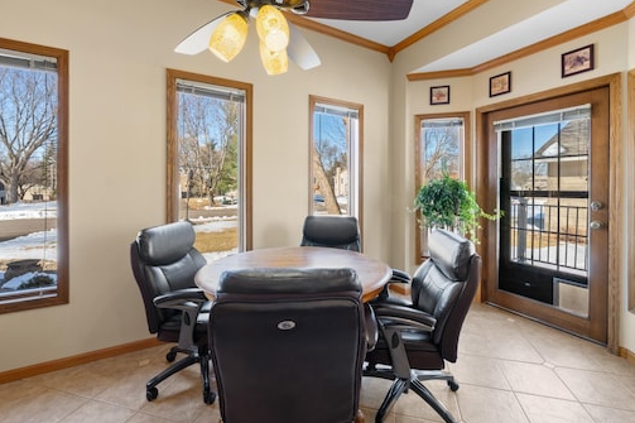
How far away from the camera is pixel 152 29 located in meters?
2.63

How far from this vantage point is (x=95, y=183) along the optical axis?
2.50 m

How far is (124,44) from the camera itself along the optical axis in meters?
2.53

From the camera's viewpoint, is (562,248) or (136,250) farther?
(562,248)

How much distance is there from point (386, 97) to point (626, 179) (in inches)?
94.7

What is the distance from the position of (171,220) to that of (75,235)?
63cm

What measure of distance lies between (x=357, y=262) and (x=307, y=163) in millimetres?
1498

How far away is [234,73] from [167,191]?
1183 millimetres

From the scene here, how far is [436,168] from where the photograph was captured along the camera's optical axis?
384cm

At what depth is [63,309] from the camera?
8.15 feet

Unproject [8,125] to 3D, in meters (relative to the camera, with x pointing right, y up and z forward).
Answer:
(-2.07, 0.58, 2.31)

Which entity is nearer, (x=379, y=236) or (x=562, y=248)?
(x=562, y=248)

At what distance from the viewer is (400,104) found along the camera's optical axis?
3.89 meters

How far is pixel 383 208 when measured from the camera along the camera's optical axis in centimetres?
400

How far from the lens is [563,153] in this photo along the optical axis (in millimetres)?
2961

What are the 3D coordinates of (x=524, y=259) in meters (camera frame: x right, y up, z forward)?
(2.08, -0.47, 3.37)

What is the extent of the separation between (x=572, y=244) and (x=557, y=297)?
0.51m

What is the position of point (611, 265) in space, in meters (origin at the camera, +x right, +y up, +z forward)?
(2.30, -0.42, 2.60)

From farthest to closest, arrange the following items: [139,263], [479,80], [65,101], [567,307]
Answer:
[479,80] > [567,307] > [65,101] > [139,263]

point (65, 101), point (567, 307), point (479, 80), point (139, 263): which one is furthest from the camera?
point (479, 80)

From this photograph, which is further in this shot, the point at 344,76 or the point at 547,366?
the point at 344,76

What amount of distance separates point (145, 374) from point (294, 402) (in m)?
1.64

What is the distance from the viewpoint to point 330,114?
365 cm
